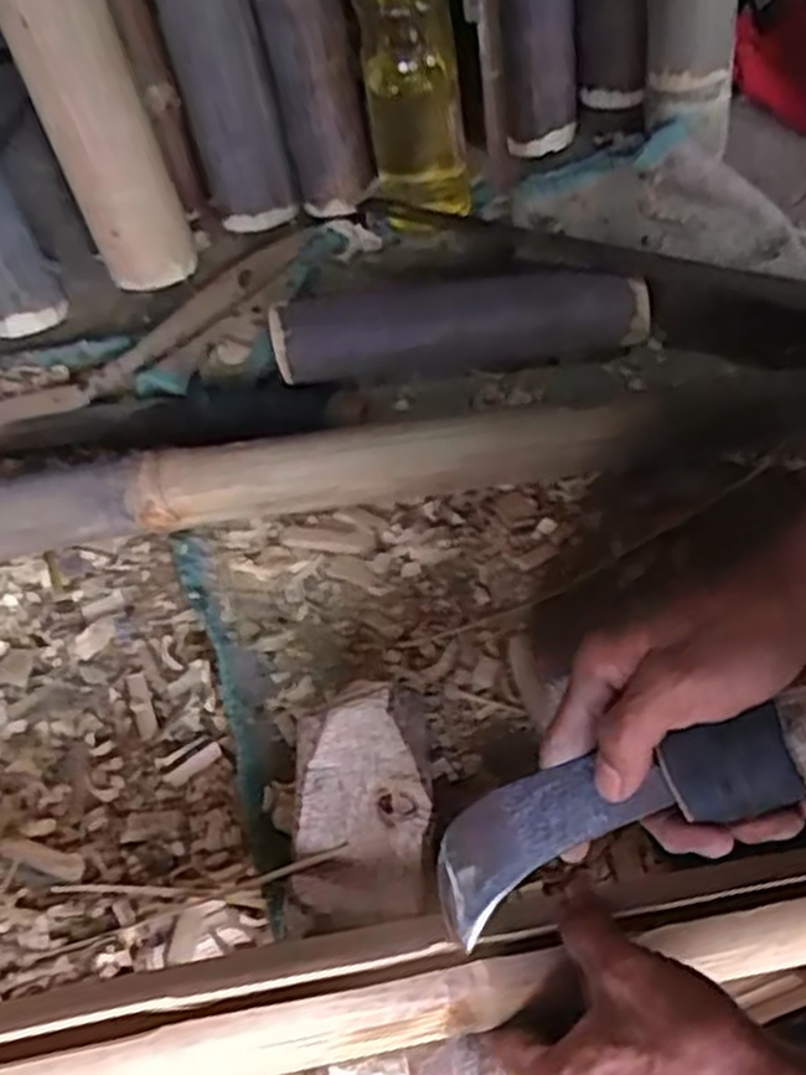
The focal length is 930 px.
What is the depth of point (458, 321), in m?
0.648
